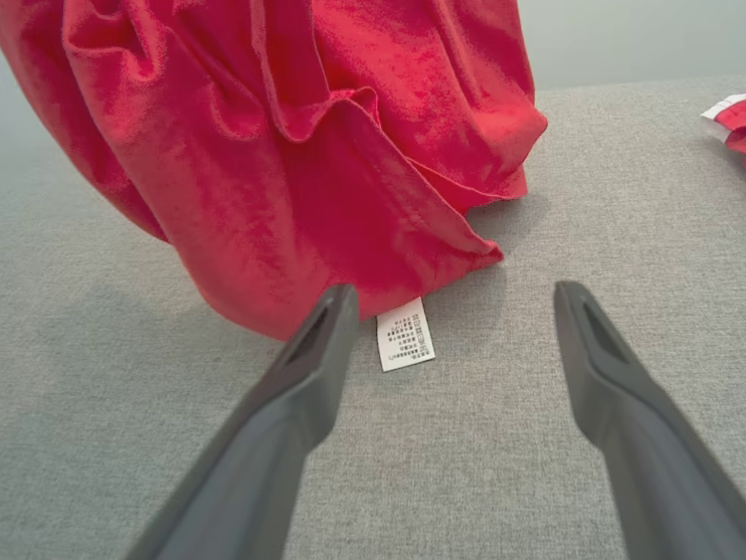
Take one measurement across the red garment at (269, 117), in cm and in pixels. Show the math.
True size ≈ 21.9 cm
Opposite edges: (40, 117), (542, 117)
Size in pixels = 542 - 40 = 502 px
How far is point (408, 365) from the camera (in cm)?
23.8
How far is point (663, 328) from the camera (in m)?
0.23
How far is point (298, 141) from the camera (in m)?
0.17
